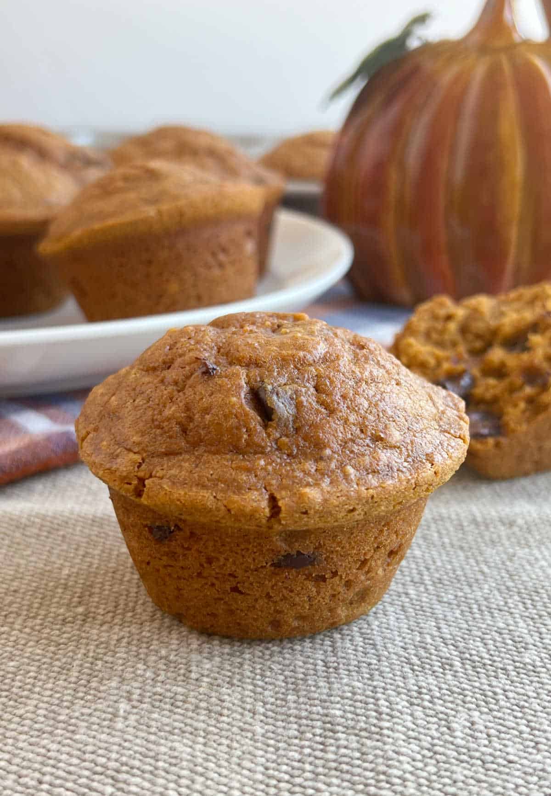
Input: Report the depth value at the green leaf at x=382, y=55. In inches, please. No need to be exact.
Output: approximately 16 inches
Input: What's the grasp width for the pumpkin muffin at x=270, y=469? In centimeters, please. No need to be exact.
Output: approximately 7 centimeters
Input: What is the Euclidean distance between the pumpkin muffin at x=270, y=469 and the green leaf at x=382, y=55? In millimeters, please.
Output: approximately 230 millimeters
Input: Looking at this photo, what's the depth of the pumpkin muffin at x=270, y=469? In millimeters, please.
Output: approximately 228 millimeters
